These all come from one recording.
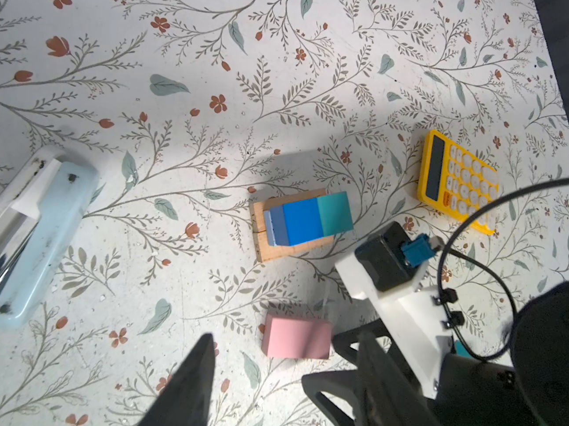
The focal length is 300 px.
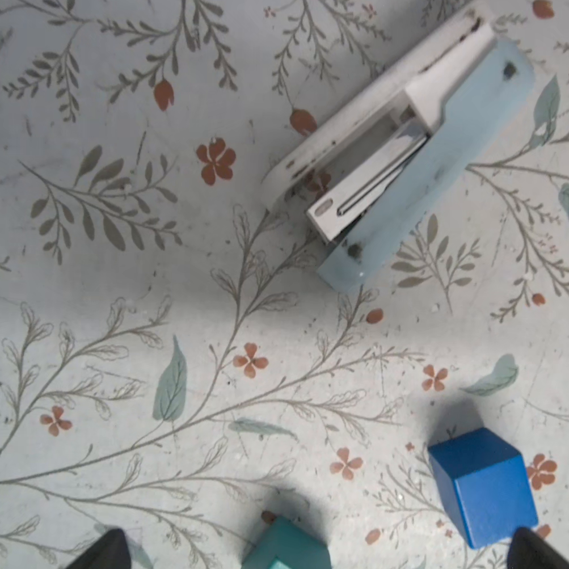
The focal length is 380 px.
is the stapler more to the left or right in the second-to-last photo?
left
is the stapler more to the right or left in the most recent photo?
right
